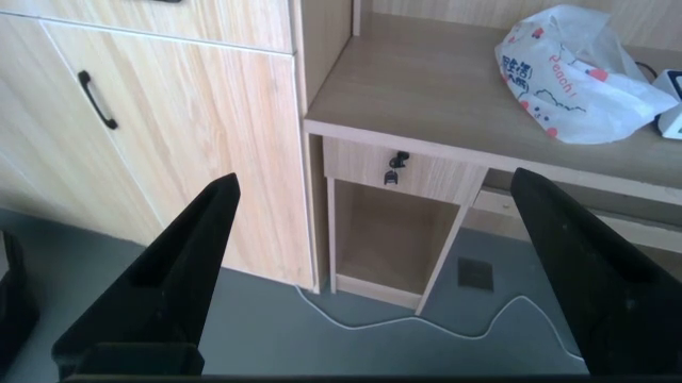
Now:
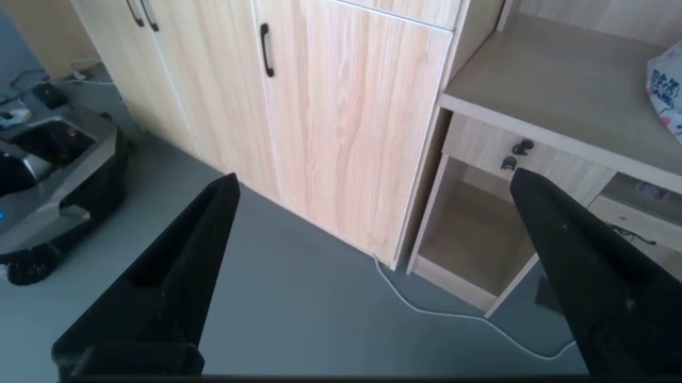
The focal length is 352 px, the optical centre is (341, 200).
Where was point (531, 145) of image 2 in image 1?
[406, 156]
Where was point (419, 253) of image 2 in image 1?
[337, 273]
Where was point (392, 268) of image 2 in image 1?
[316, 292]
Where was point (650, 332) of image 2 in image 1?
on the gripper
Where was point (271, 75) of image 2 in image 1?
[113, 126]
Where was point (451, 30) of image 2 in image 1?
[291, 53]
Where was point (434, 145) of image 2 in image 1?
[314, 171]
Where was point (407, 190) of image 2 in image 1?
[303, 219]
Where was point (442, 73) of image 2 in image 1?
[298, 99]
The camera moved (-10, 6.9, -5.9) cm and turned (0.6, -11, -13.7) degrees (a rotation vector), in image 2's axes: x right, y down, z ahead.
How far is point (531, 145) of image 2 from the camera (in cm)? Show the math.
Match in image 1: (406, 156)
Lens distortion: small
With the camera's turn undone = (406, 156) rotated by (-0.6, 11, 13.7) degrees = (488, 183)
Disparity in x = 488 − 531 = -43 px
Pixels from centre = 488 − 341 = 147 px
Depth = (focal length × move right − pixels from centre × move ahead) ÷ disparity = (352 × (-10) − 147 × (-5.9)) ÷ (-43) = (-3520 − (-867.3)) ÷ (-43) = -2652.7 ÷ (-43) = 61.7 cm
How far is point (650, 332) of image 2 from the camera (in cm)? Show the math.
Match in image 1: it moves with the camera, so can't triangulate
Estimated depth ≈ 7.1 cm
